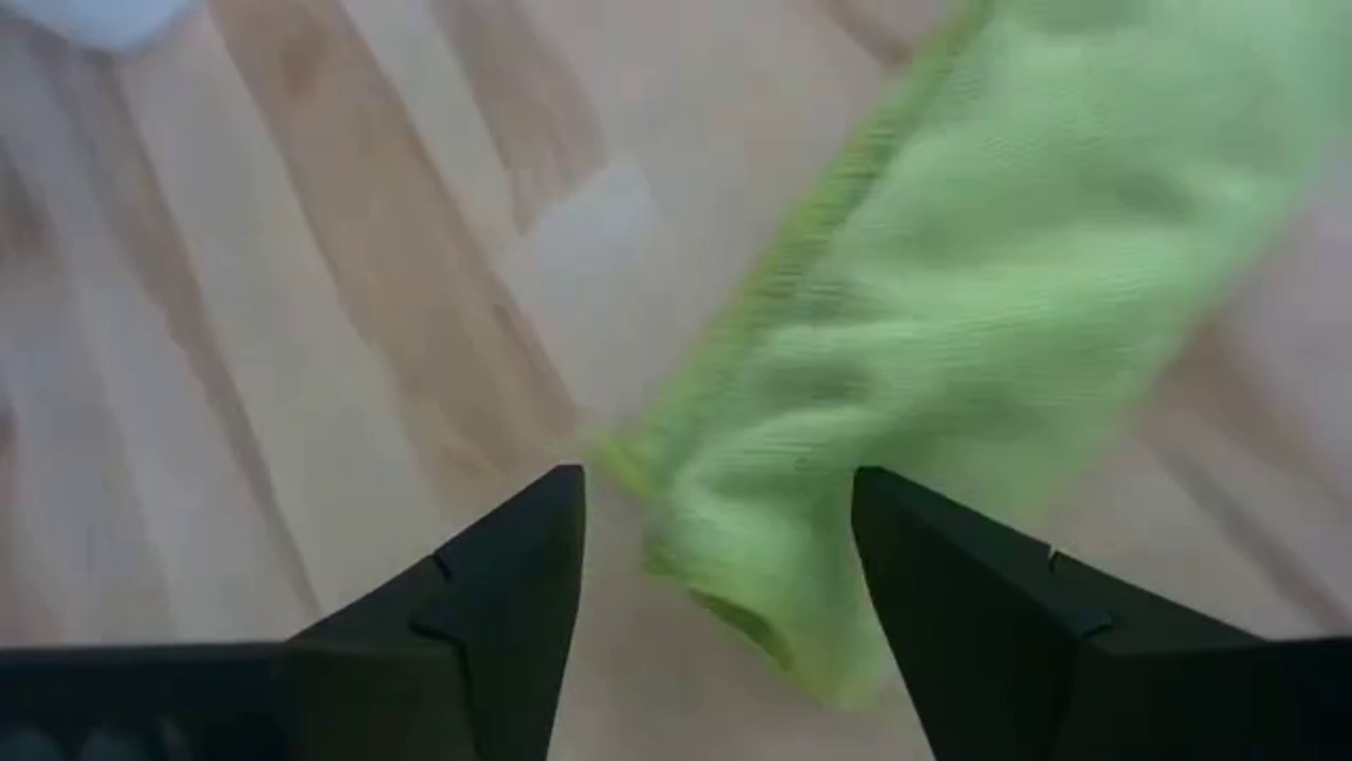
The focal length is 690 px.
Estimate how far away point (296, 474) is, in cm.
19.3
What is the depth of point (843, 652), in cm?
12.9
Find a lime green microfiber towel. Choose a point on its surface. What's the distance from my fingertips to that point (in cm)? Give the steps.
Where the fingertips would meet: pixel (743, 499), depth: about 10.9 cm
Lime green microfiber towel: pixel (1053, 197), depth: about 12.4 cm
Ahead = object depth - fingertip depth = 12.4 - 10.9 = 1.5 cm
Right of the fingertips: about 5.8 cm
Down from the fingertips: about -5.2 cm
Total distance = sqrt(ahead^2 + right^2 + down^2) = sqrt(1.5^2 + 5.8^2 + (-5.2)^2) = 7.9 cm
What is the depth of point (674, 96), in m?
0.168
